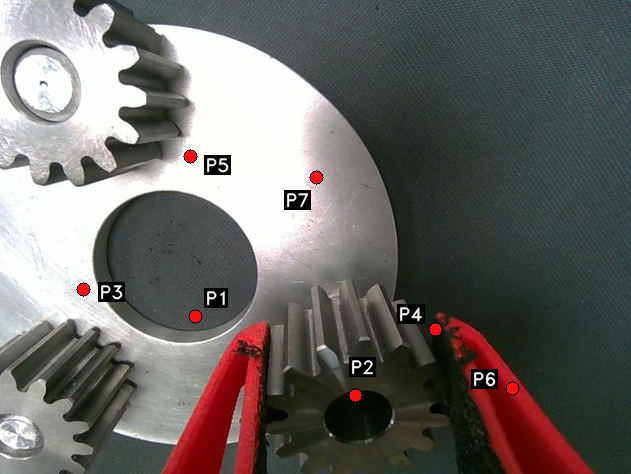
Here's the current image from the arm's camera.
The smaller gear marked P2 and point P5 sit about 7.7 centimeters from each other.
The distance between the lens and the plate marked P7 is 11.0 centimeters.
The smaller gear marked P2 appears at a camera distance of 9.0 centimeters.
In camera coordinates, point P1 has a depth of 12.8 centimeters.
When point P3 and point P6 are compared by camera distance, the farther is point P3.
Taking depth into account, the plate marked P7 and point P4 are 5.3 centimeters apart.
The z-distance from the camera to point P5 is 10.7 centimeters.
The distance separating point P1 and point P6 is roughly 9.7 centimeters.
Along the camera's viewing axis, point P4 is 8.7 centimeters out.
